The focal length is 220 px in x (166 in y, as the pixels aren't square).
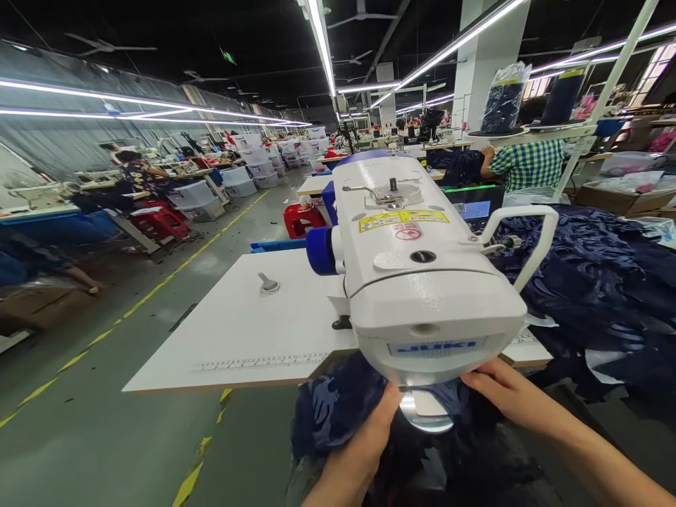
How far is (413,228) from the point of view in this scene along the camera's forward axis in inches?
5.27

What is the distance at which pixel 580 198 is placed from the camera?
151.4cm

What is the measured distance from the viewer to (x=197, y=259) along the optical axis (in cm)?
287.6

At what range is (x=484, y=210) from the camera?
36.6 cm

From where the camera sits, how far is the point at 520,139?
42.1 centimetres

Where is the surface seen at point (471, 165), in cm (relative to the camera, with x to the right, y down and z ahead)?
(99.1, -87.1, 151.2)

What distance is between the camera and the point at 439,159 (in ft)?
5.19

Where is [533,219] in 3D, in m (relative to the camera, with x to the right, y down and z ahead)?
(0.433, -0.099, 0.432)

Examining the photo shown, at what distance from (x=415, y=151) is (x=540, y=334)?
222.9 cm

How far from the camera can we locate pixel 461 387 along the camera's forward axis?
228mm

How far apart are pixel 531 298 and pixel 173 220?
4.88 m

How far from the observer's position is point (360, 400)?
216mm

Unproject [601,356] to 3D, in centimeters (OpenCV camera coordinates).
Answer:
(40.3, 20.8, 28.4)

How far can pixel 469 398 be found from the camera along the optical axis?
222 mm
